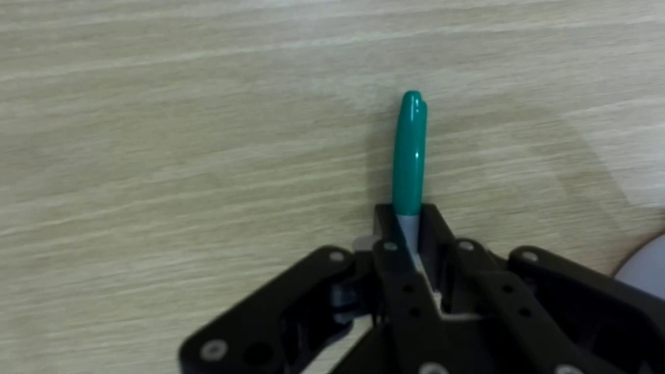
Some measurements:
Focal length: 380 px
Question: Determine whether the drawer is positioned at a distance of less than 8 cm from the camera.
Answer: The camera can't see the drawer from here.

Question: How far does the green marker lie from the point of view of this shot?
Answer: 15.7 cm

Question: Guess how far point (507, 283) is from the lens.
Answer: 10.0 cm

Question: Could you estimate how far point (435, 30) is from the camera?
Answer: 15.9 cm

